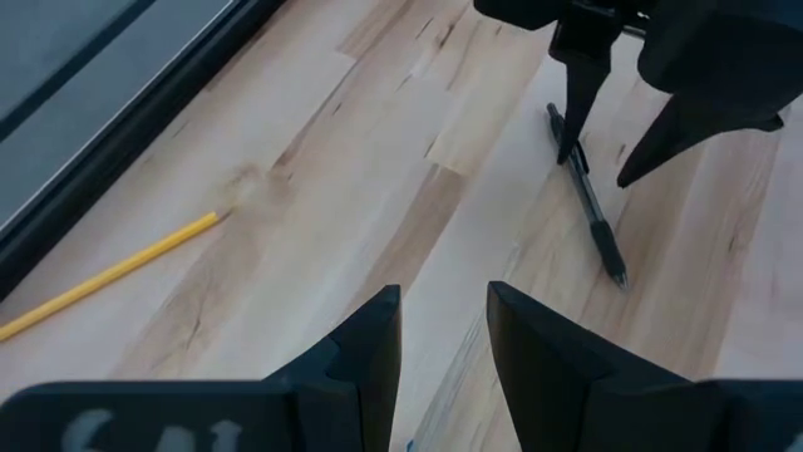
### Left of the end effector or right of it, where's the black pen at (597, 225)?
right

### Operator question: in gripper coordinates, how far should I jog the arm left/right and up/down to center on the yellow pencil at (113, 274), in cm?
left 19.8 centimeters / down 5.9 centimeters

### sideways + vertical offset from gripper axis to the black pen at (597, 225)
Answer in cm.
right 11.2 centimeters / down 3.0 centimeters

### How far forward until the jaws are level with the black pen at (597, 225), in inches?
5.9 inches

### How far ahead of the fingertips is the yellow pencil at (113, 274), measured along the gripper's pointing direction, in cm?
13.7 centimeters

